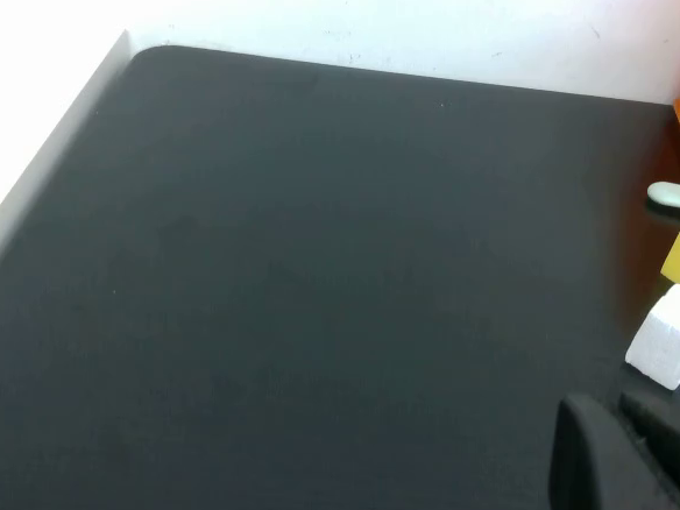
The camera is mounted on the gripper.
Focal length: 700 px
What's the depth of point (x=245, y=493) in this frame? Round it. approximately 27 centimetres
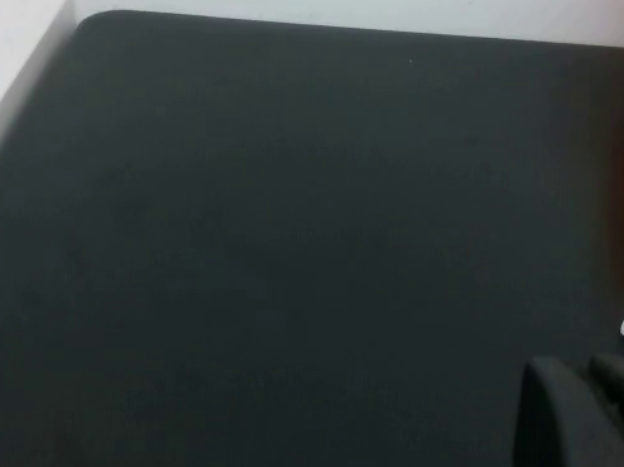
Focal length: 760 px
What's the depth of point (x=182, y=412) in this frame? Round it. approximately 29 centimetres
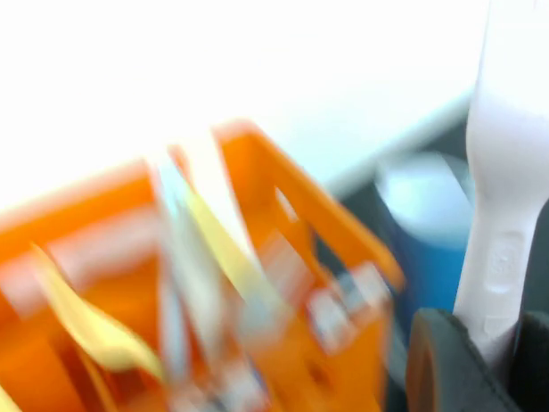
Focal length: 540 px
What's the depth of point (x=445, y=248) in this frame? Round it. approximately 30 centimetres
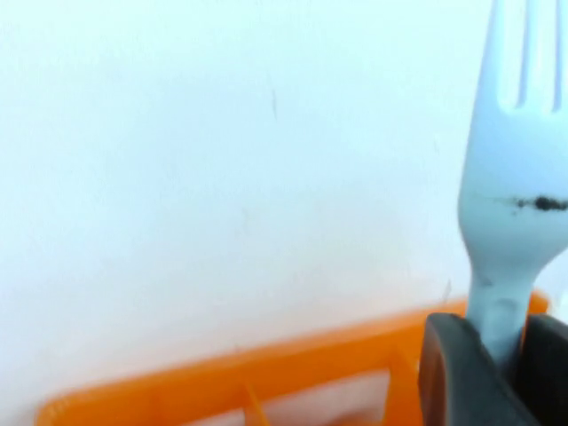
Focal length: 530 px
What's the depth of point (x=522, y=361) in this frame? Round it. approximately 11 centimetres
